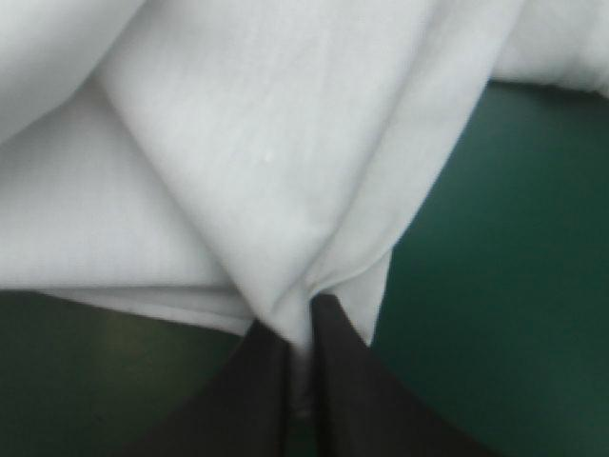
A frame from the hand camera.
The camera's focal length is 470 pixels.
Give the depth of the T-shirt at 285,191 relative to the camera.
10.1 cm
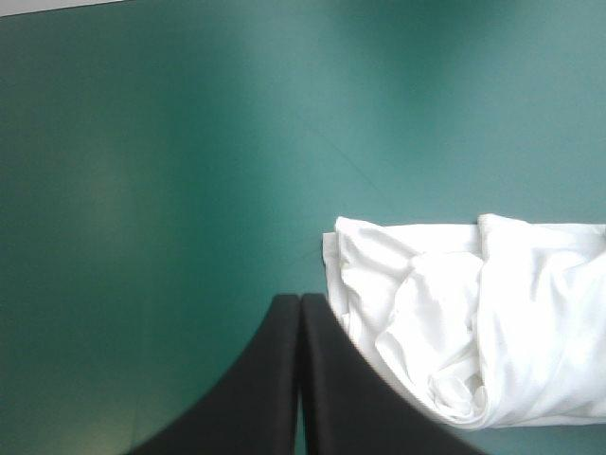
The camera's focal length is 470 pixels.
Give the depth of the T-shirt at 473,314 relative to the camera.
39.4 cm
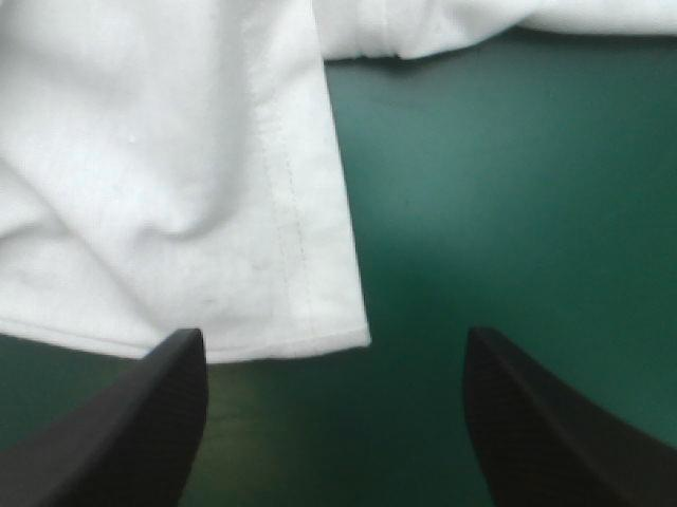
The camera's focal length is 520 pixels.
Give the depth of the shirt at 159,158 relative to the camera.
14.7 cm
